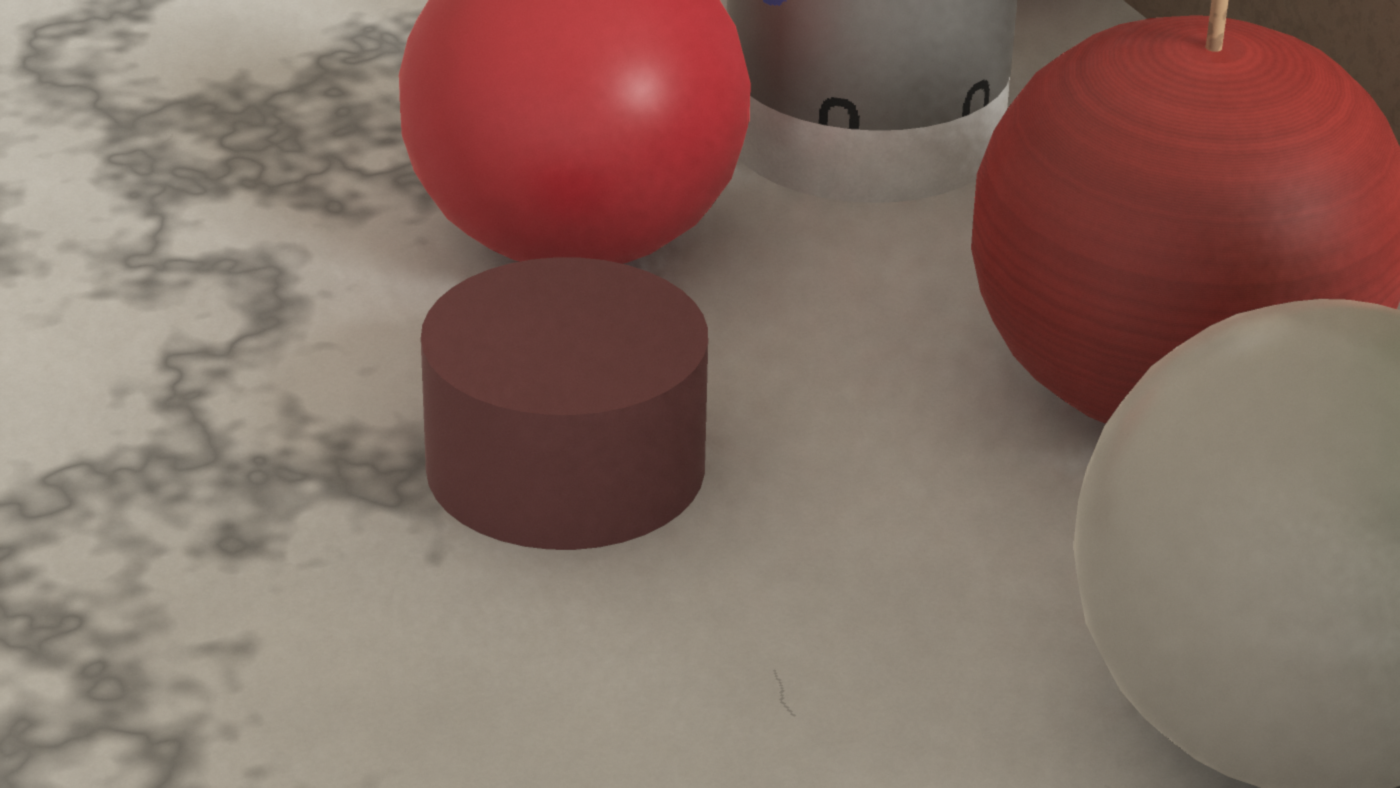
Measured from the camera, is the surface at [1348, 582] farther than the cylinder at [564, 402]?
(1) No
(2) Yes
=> 1
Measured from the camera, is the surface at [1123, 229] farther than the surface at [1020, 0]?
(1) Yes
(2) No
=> 2
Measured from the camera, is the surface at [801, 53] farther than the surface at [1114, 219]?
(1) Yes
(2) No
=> 1
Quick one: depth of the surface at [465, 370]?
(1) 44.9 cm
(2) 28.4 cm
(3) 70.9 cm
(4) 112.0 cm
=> 1
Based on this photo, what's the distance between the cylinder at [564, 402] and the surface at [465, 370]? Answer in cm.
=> 1.7 cm.
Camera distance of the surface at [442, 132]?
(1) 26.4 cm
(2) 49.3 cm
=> 2
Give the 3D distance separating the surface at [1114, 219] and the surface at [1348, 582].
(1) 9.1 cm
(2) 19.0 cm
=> 1
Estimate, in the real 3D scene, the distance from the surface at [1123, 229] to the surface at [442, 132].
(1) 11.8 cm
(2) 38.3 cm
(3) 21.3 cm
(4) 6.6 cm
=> 1
